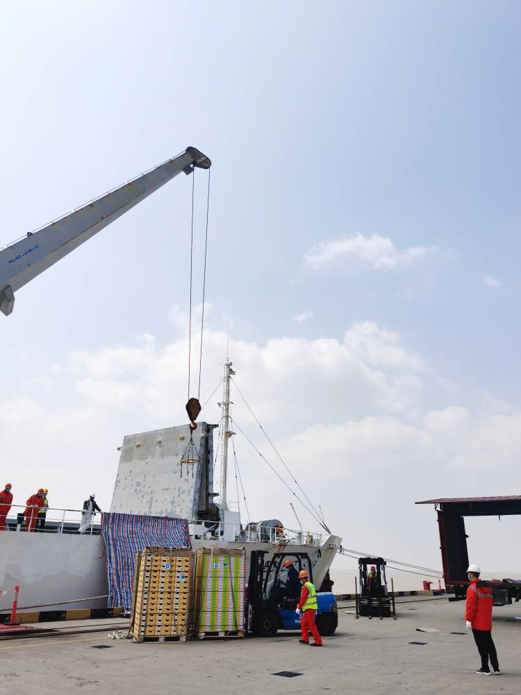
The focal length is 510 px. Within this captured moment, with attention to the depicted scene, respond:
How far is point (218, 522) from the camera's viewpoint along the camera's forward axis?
1911cm

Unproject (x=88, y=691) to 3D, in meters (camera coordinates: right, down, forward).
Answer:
(-2.14, 4.28, 6.41)

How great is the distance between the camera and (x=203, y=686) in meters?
6.73

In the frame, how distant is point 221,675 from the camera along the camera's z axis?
742cm

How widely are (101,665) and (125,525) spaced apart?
30.4 feet

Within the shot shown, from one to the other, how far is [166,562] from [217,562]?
1192mm

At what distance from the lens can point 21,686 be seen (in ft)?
21.5

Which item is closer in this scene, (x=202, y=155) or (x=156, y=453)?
(x=202, y=155)

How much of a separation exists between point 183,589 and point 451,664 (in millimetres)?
5500

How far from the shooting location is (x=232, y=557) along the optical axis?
1191 centimetres

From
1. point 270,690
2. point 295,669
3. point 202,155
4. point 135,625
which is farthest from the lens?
point 202,155

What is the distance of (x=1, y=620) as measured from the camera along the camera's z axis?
43.5 feet

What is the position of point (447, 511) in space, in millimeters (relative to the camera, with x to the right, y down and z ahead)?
(7596, 6662, 20922)

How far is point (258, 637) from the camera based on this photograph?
11.6 meters

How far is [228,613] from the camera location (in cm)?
1134

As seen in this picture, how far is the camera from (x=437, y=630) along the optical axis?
531 inches

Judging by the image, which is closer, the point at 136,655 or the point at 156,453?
the point at 136,655

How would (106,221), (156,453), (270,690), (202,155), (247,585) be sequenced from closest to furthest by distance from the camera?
(270,690), (247,585), (106,221), (202,155), (156,453)

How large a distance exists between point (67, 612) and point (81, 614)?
0.55 metres

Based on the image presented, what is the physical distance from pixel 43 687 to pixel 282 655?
167 inches

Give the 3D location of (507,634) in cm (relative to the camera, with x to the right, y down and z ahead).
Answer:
(619, 718, 1287)

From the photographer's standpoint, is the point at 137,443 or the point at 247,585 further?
the point at 137,443

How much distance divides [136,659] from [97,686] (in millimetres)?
2038
